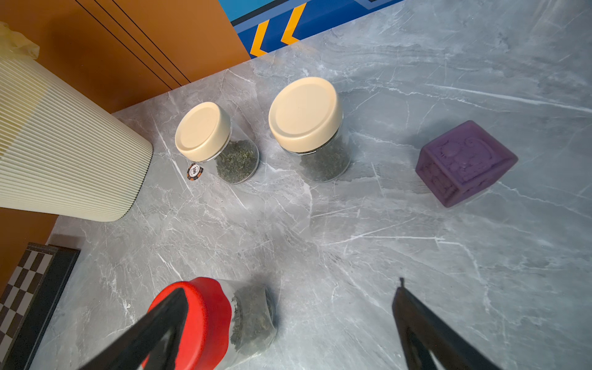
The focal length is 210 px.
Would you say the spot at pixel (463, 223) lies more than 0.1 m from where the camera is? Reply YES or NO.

YES

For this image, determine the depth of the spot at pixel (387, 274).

0.239 m

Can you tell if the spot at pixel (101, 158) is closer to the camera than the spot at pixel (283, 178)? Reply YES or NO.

NO

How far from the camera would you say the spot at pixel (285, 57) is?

0.458 m

